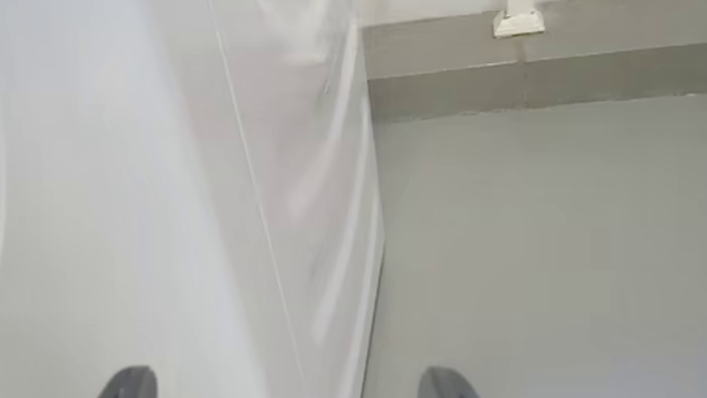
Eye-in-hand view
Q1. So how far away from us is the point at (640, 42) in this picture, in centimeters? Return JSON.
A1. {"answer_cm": 100.3}

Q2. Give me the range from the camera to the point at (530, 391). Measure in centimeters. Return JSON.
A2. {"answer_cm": 56.5}

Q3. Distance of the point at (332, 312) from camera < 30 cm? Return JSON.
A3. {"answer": false}

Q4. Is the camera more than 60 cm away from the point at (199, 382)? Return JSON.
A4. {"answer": false}

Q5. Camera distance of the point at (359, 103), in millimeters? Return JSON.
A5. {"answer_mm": 586}

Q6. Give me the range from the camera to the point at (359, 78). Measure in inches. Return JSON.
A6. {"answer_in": 23.3}

